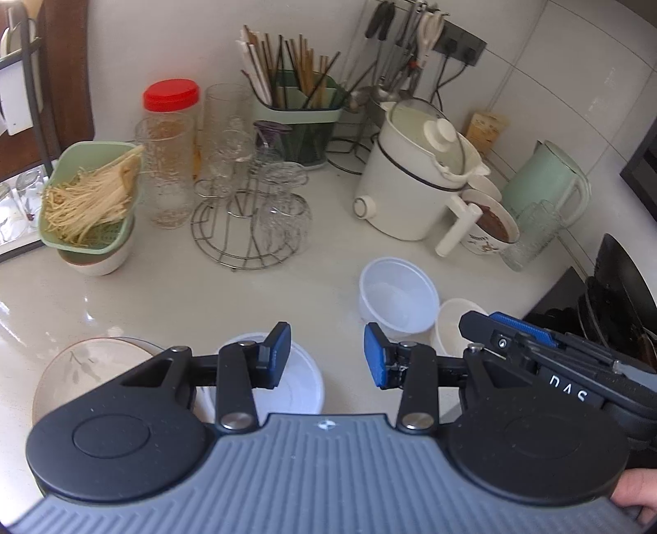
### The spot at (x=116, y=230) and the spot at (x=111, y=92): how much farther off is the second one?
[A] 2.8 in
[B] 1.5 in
A

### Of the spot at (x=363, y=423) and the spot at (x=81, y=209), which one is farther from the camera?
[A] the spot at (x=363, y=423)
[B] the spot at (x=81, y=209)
B

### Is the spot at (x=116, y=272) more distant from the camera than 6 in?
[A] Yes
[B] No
A

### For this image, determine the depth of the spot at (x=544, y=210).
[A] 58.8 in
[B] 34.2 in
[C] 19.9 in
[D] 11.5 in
C

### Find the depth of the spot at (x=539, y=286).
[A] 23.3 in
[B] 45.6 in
A

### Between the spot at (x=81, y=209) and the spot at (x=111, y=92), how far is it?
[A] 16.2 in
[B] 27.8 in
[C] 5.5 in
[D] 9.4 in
D

